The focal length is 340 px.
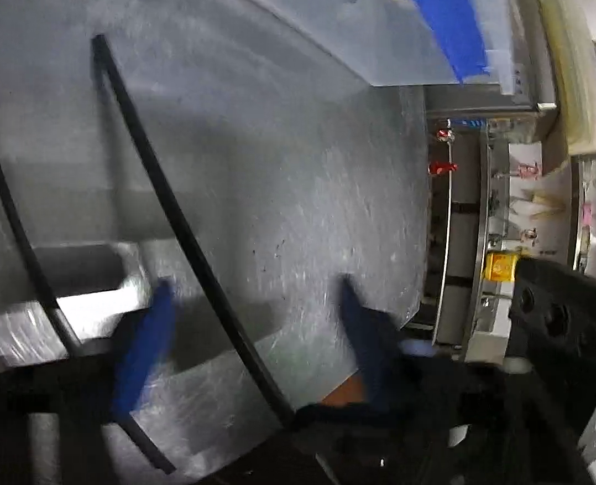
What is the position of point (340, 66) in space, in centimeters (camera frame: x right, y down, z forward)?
(4.0, -14.9, 26.4)

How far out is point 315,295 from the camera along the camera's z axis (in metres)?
0.25

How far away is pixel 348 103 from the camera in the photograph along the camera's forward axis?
0.28 m

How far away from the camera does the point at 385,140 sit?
35.1 centimetres

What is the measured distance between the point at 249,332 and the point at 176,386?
0.180 ft

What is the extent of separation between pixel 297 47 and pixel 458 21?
0.12 metres

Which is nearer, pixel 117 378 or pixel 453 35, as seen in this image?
pixel 117 378

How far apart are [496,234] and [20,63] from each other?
9.050ft

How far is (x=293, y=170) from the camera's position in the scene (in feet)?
0.71

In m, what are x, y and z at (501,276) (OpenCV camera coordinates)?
(1.444, 0.274, 2.083)

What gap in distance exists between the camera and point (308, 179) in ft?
0.76

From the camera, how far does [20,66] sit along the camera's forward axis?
78 millimetres

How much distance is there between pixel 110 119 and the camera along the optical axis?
0.373ft

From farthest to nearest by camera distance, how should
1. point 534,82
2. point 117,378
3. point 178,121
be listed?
1. point 534,82
2. point 178,121
3. point 117,378

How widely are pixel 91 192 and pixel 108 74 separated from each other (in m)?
0.05

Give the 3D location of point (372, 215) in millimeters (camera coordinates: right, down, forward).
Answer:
(74, -26, 328)

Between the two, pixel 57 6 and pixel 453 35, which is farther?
pixel 453 35

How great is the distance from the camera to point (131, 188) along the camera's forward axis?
12.5cm

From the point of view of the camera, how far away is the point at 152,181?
0.431 ft

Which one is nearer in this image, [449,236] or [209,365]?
[209,365]

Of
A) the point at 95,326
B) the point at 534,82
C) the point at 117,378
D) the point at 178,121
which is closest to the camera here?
the point at 117,378

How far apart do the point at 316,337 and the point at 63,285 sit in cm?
19.1

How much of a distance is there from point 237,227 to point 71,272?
0.09 metres
